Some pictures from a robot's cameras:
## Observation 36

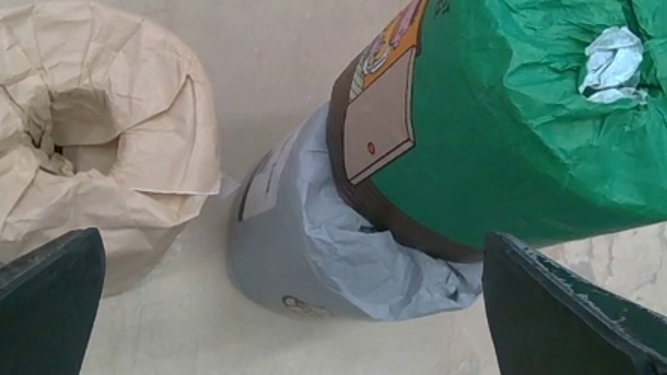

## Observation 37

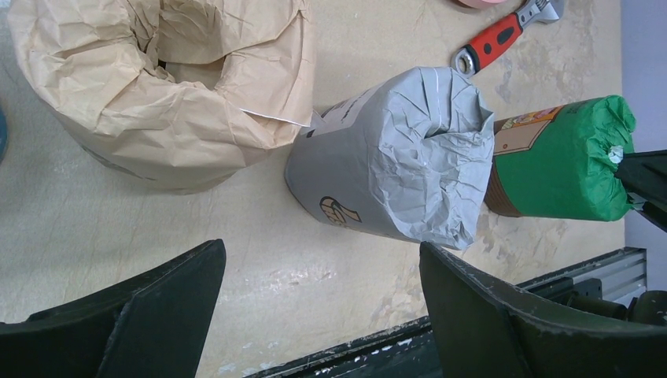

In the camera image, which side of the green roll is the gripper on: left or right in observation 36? left
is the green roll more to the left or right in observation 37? right
